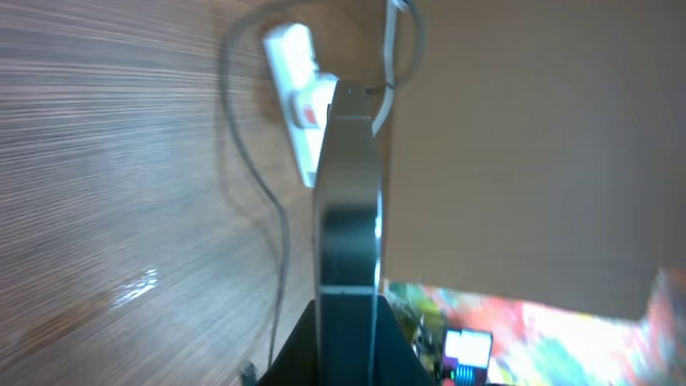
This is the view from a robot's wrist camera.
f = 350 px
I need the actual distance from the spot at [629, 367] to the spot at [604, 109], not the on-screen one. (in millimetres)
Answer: Close to 2364 mm.
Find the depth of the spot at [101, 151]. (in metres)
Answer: Depth: 0.218 m.
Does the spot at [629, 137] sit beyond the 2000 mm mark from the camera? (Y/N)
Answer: N
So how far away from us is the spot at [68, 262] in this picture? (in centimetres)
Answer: Close to 20.7 cm.
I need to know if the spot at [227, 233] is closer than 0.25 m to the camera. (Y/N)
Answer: N
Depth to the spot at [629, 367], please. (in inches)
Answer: That's 88.1 in.
